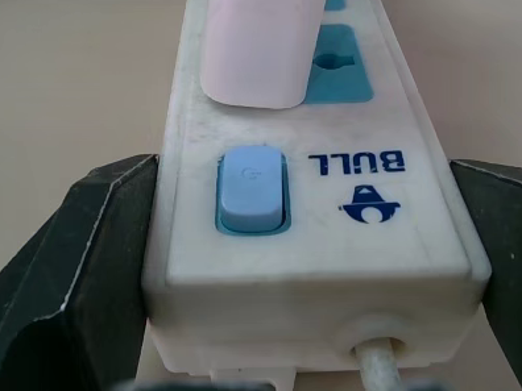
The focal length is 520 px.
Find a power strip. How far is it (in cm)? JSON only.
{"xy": [377, 256], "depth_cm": 8.1}
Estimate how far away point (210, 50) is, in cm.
10.0
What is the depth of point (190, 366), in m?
0.088
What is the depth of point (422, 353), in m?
0.089
